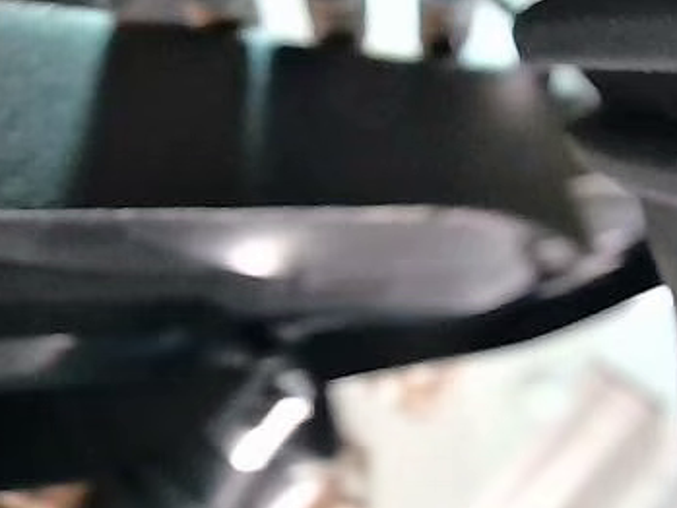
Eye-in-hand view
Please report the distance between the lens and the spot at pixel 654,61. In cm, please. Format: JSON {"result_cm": 6.1}
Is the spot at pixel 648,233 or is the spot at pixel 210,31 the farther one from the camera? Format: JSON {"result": "spot at pixel 210,31"}
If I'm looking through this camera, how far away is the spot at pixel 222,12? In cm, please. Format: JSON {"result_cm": 15.3}
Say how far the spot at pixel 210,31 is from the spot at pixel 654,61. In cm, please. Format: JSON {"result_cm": 11.4}
